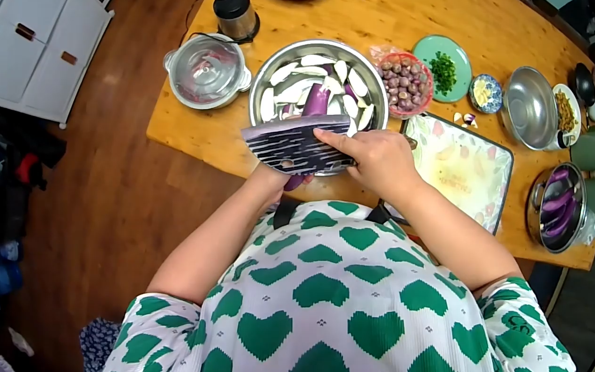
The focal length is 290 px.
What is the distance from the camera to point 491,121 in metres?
0.718

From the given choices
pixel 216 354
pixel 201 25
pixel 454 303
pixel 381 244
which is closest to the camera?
pixel 216 354

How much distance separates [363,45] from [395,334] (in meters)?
0.686

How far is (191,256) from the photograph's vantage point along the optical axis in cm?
38.6

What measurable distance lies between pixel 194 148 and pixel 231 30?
30.9 cm

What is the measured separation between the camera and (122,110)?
139.5 centimetres

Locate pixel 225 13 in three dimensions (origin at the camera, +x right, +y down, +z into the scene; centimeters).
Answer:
(-16.6, -37.9, 55.7)

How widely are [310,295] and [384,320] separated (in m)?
0.068

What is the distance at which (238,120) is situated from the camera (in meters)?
0.695

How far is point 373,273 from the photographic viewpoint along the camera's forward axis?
0.279 metres

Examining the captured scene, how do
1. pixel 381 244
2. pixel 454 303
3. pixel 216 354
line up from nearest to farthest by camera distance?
pixel 216 354 < pixel 454 303 < pixel 381 244

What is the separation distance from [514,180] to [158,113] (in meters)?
1.045

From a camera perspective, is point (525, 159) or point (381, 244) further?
point (525, 159)

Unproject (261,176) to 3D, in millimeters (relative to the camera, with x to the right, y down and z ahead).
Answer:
(-51, -13, 422)

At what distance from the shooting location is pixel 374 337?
0.218 metres

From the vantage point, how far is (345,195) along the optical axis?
685 millimetres

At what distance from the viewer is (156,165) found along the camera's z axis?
1.443m

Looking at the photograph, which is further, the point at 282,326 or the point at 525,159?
the point at 525,159

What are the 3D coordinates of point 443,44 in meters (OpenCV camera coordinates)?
(0.419, -0.388, 0.684)

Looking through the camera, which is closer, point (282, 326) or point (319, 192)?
point (282, 326)

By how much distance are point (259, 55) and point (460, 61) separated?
56.5cm

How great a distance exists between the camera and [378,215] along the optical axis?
46.9 centimetres

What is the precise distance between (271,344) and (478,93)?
0.808 m
